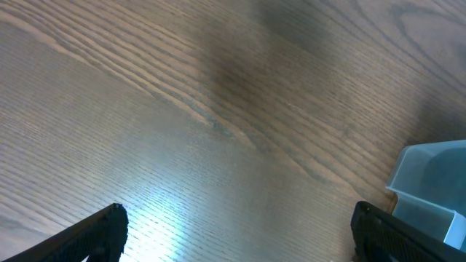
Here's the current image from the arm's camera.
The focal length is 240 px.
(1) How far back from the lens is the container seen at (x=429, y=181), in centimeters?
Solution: Estimated at 23.2 cm.
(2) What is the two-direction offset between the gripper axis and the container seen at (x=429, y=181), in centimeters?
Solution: Aligning the claw with the container seen at (x=429, y=181) in the gripper's frame takes 19.4 cm right and 7.5 cm down.
